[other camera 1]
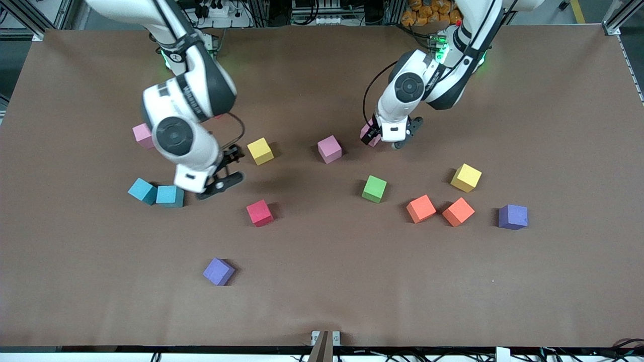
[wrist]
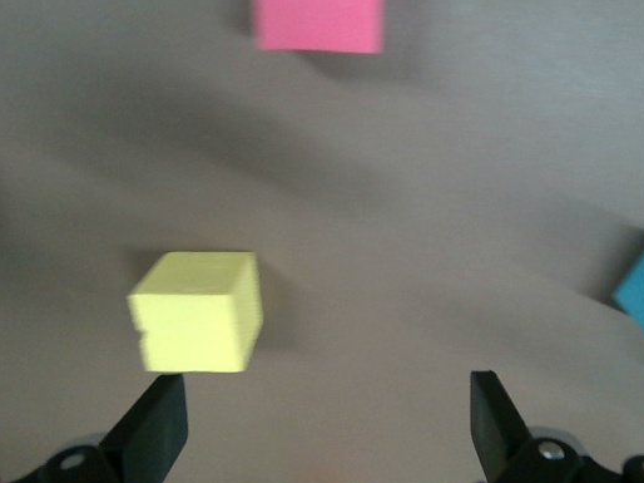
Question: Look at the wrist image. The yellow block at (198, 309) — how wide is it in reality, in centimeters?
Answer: 9.0 cm.

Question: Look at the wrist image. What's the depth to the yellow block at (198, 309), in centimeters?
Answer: 29.5 cm.

